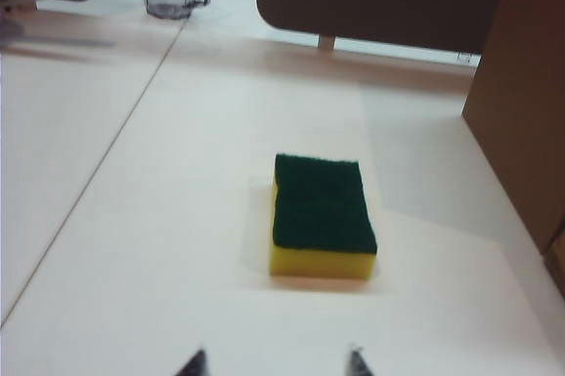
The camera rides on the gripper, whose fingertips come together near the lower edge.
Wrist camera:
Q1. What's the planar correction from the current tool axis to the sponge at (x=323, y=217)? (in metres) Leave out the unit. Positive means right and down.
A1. +0.009, +0.086

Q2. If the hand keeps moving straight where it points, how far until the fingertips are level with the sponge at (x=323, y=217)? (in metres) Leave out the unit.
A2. 0.196

